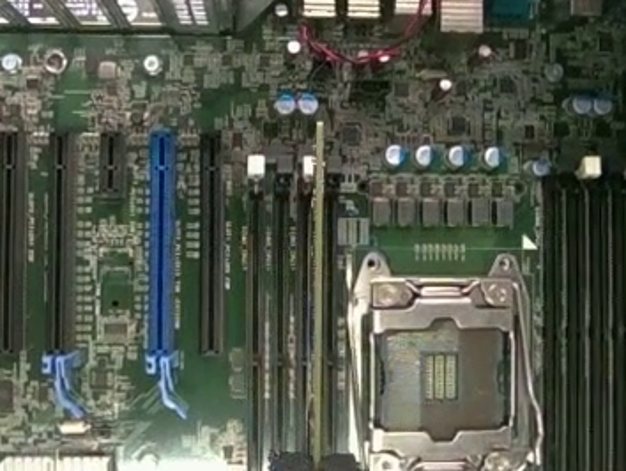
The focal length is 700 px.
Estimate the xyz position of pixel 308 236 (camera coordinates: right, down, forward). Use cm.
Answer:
(-0.2, 0.0, 28.9)

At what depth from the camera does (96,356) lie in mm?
284

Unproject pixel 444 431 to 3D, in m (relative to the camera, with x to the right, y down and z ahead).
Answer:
(0.054, 0.081, 0.293)

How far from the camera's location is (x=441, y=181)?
295 mm

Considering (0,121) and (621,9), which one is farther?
(621,9)

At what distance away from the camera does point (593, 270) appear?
0.298 m

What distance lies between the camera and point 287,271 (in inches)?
11.37

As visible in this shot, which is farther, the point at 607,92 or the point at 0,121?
the point at 607,92

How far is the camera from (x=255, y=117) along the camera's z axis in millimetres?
289

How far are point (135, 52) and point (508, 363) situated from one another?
0.203 metres

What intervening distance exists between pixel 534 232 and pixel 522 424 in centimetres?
8.0

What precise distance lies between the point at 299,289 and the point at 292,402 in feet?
0.153

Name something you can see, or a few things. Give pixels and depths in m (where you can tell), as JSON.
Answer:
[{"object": "ram", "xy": [319, 296]}, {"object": "motherboard", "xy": [478, 162], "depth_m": 0.296}, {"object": "processor socket", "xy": [446, 376], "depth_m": 0.293}]

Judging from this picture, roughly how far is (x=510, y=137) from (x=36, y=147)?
199mm

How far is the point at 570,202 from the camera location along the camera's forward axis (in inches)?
11.73

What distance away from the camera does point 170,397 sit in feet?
0.935

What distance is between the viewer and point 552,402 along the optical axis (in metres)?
0.296
